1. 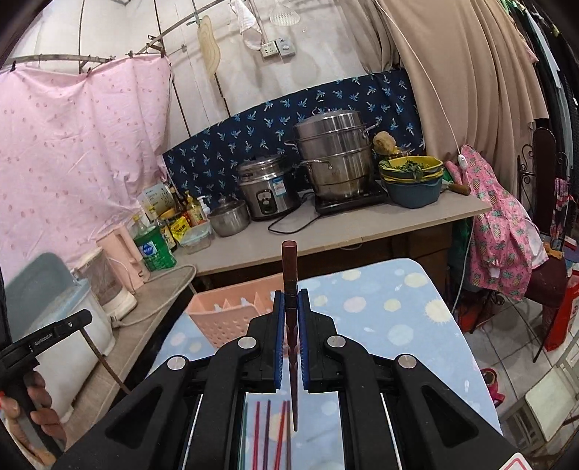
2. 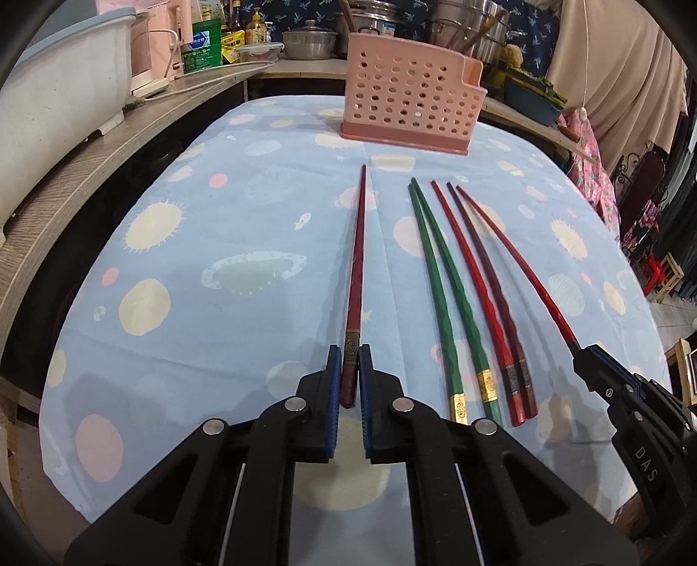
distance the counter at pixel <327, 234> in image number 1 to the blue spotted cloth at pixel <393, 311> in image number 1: 37.5 centimetres
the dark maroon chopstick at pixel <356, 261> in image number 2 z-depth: 18.6 centimetres
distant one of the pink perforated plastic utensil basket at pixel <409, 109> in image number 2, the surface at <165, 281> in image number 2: the pink perforated plastic utensil basket at pixel <409, 109> in image number 2
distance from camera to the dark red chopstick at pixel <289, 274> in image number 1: 10.8 centimetres
